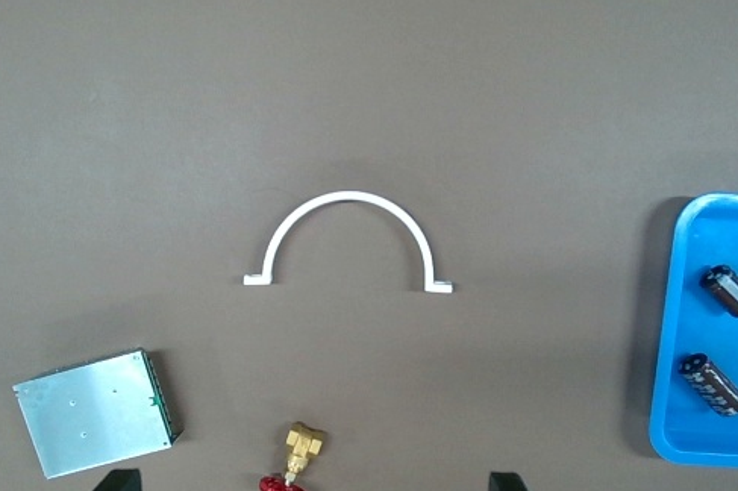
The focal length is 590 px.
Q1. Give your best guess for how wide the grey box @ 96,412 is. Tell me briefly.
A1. The real width of the grey box @ 96,412 is roughly 13.3 cm.

